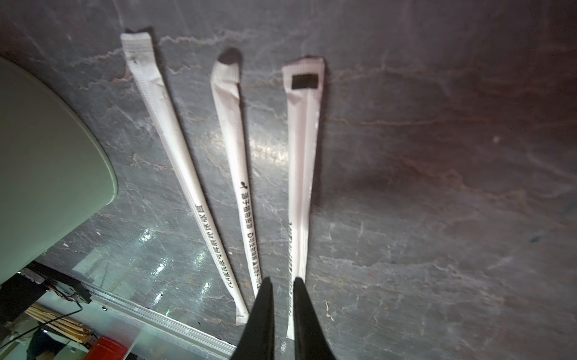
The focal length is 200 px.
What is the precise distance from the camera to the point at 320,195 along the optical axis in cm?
10.1

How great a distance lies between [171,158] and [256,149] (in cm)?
5.3

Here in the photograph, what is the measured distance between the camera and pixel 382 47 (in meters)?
0.063

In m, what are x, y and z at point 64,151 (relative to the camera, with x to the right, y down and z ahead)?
(-0.124, -0.013, 0.113)

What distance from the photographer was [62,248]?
266 mm

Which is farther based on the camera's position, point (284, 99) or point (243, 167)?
point (243, 167)

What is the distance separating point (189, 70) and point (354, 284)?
0.146 meters

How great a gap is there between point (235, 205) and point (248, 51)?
79 mm

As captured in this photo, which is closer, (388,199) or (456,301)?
(388,199)

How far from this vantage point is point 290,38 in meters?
0.068

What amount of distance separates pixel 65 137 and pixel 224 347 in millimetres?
335

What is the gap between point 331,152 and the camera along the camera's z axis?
0.087m

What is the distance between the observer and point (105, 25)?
0.083m

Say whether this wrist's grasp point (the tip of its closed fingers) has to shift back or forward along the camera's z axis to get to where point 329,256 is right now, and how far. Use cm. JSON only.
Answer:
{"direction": "forward", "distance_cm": 2.9}

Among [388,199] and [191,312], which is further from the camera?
[191,312]

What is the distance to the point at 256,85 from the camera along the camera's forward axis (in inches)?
3.13

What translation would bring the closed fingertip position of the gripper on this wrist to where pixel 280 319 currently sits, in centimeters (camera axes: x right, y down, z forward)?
(-0.5, 7.9, 10.2)

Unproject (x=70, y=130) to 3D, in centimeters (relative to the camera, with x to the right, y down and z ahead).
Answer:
(-12.3, -2.5, 11.6)

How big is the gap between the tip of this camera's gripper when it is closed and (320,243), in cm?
3.5

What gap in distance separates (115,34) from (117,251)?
217mm

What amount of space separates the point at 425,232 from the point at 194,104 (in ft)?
0.395

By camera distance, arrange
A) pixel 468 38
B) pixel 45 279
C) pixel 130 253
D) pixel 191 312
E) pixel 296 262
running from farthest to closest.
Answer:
pixel 45 279 > pixel 191 312 > pixel 130 253 > pixel 296 262 > pixel 468 38

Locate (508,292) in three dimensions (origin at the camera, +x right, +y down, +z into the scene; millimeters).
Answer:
(112, 54, 101)

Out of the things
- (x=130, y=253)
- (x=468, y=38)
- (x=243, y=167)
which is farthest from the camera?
(x=130, y=253)

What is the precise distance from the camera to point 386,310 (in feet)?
0.457

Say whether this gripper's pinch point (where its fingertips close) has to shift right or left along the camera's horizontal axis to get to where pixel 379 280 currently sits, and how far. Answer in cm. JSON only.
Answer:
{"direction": "right", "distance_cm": 5.8}

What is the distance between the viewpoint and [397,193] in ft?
0.290
